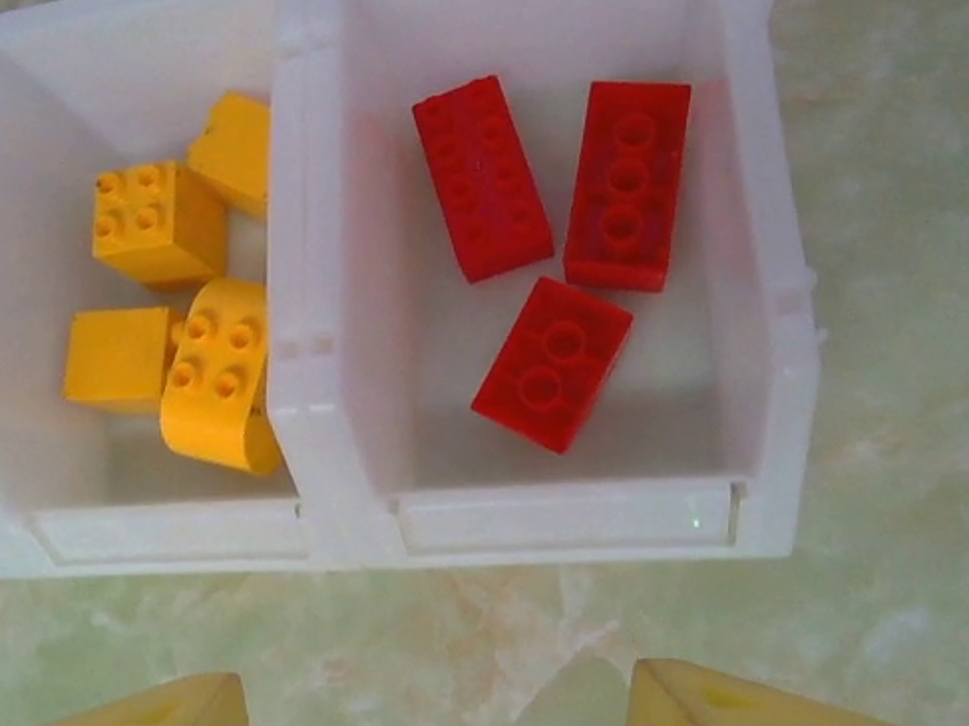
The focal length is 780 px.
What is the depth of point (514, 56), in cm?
26.0
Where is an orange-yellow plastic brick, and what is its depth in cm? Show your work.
Location: (158, 213)
Edge pixels: (94, 225), (225, 225)
Size in the image = 225 - 94 = 131 px
Real size ≈ 4.7 cm
Depth = focal length × real size / size in the image = 780 × 4.7 / 131 = 28.0 cm
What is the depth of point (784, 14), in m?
0.269
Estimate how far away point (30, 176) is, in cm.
26.9
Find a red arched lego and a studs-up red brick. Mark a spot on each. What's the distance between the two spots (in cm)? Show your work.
Red arched lego: pixel (635, 124), depth ≈ 24.7 cm
Studs-up red brick: pixel (498, 223), depth ≈ 25.3 cm
Offset across the image ≈ 5.3 cm
Depth offset = 25.3 - 24.7 = 0.6 cm
Straight-line distance = √(offset across the image² + depth offset²) = √(5.3² + 0.6²) = 5.3 cm
